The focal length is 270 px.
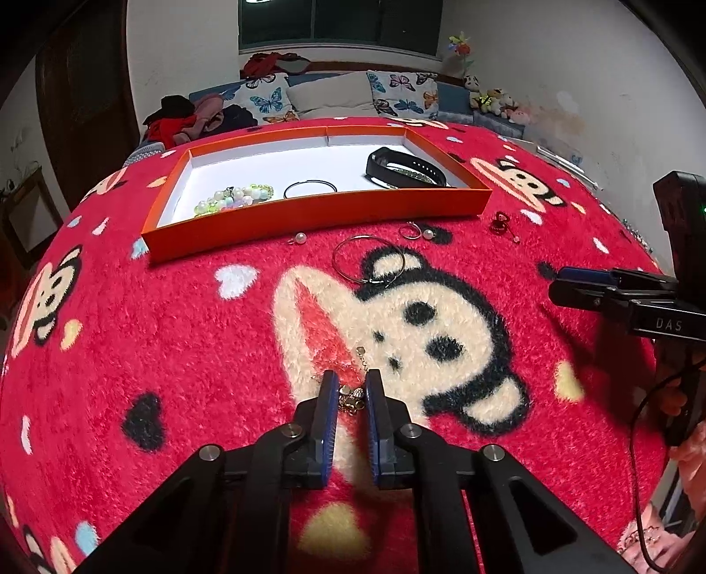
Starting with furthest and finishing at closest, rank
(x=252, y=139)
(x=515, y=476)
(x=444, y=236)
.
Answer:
(x=252, y=139), (x=444, y=236), (x=515, y=476)

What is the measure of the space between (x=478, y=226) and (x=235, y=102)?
1.702m

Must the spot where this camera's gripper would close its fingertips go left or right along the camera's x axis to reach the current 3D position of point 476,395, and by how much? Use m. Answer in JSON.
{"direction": "right", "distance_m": 0.064}

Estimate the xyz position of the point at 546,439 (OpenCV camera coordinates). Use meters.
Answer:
(0.106, 0.073, 0.109)

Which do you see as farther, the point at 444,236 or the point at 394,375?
the point at 444,236

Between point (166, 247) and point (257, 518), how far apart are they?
194 millimetres

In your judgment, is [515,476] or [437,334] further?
[437,334]

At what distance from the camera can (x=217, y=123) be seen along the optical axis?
107.9cm

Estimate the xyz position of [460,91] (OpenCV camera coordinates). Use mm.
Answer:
(929, -1884, 1670)

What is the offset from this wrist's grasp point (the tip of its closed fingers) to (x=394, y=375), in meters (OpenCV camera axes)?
(0.021, -0.001, 0.003)

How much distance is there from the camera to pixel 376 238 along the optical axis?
0.199 meters

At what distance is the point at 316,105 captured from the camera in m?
1.380

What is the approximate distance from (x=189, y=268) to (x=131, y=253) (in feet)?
0.276

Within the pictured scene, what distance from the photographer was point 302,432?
0.074 metres

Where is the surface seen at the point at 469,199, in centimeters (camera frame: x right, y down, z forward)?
(10.5, -9.8, 21.8)

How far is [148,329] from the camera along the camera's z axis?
0.138m

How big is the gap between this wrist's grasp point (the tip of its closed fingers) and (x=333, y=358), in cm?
1.5

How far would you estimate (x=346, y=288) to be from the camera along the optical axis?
0.167 meters

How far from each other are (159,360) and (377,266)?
5.96 inches

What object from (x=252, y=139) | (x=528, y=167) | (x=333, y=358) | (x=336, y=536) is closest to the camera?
(x=336, y=536)

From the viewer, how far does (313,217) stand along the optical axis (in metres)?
0.192

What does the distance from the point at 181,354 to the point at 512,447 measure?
0.186m

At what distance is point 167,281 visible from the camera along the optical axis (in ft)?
0.535

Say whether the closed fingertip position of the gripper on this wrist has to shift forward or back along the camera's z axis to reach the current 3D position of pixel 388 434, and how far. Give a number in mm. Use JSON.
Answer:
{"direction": "back", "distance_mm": 56}

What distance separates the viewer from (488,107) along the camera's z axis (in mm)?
1621

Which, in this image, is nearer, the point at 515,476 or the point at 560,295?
the point at 515,476

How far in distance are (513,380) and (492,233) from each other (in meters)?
0.150
